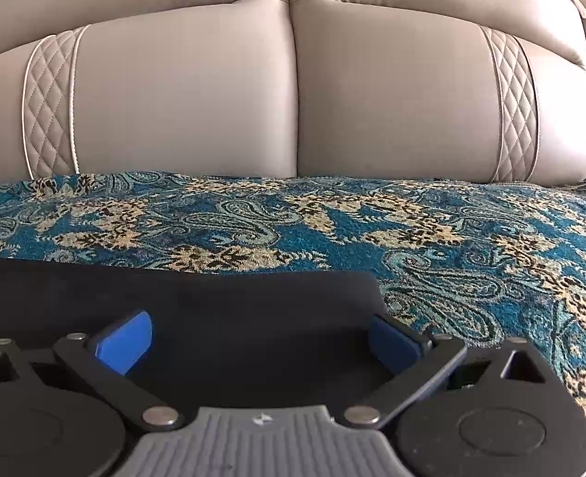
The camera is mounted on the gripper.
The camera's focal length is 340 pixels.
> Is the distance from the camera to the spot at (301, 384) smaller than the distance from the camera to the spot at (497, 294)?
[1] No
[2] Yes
[2] Yes
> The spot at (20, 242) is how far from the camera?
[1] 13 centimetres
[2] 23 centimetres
[2] 23 centimetres
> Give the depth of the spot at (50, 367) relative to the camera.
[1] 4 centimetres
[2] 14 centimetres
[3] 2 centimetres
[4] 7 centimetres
[4] 7 centimetres
